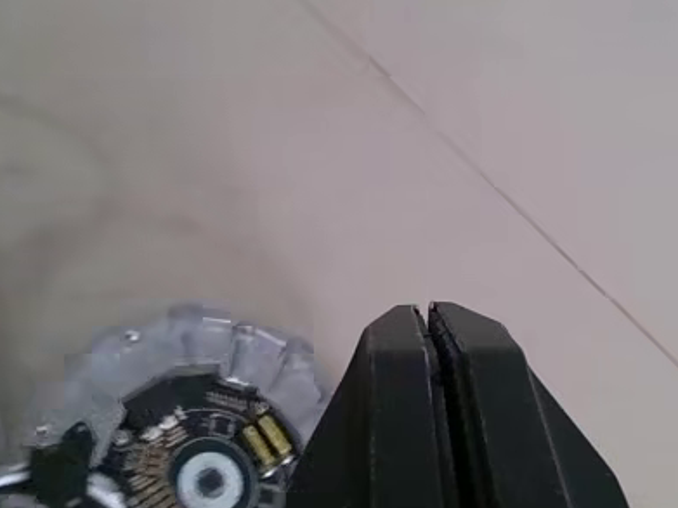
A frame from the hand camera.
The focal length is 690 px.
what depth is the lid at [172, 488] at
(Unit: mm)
168 mm
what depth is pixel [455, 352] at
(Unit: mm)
79 mm
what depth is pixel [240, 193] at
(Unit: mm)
260 mm
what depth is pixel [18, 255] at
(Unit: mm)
223 mm
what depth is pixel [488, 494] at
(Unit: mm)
61 mm
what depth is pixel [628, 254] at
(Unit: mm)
278 mm
